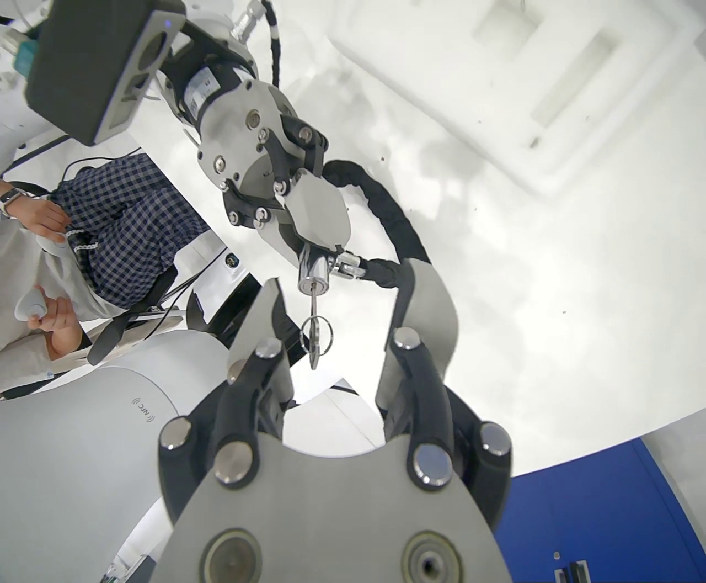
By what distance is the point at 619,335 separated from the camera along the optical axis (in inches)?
12.23

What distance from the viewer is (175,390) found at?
1.295ft

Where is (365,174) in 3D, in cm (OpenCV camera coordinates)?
(3.0, -14.3, 34.3)

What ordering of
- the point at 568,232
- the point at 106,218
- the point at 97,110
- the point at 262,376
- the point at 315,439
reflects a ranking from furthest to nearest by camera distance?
1. the point at 315,439
2. the point at 106,218
3. the point at 568,232
4. the point at 97,110
5. the point at 262,376

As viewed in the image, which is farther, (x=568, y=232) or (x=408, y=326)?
(x=568, y=232)

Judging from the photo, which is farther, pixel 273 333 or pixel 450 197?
pixel 450 197

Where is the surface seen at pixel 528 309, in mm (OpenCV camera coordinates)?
(251, 36, 341)

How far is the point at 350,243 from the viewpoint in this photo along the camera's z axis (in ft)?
1.301

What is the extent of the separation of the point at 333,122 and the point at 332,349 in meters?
0.358

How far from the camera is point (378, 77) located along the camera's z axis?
0.303m

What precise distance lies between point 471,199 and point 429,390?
0.315m

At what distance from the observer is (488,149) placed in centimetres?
27.0

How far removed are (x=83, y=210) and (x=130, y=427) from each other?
2.070 feet

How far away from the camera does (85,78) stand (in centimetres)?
9.0

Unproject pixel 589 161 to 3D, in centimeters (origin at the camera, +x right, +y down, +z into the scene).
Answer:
(27.3, -13.4, 26.5)

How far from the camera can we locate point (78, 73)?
0.290 feet

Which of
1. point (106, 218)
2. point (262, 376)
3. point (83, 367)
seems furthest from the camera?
point (83, 367)

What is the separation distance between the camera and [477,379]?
398mm

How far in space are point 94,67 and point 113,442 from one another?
15.19 inches

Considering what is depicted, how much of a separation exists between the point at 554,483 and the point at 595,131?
3.705 feet

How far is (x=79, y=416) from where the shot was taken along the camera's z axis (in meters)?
0.286

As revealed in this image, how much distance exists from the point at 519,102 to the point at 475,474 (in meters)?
0.331

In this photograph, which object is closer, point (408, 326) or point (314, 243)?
point (408, 326)
